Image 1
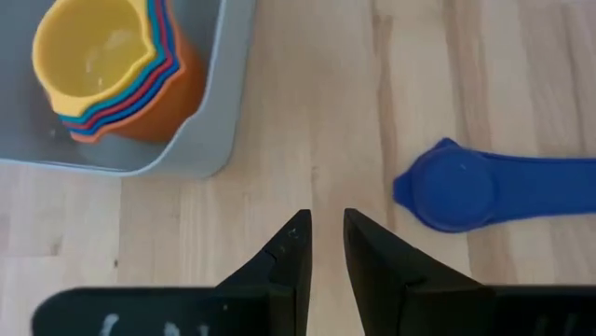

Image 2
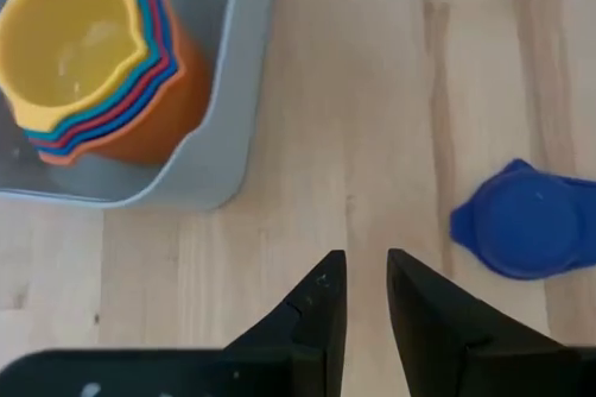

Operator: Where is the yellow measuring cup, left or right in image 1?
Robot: left
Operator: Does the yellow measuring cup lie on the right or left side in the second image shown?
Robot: left
